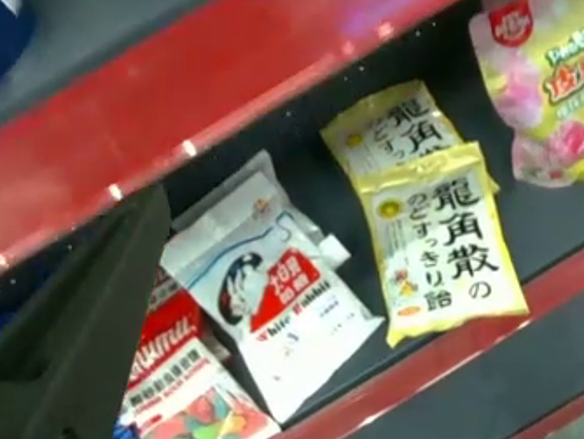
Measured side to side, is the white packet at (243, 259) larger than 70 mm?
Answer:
Yep
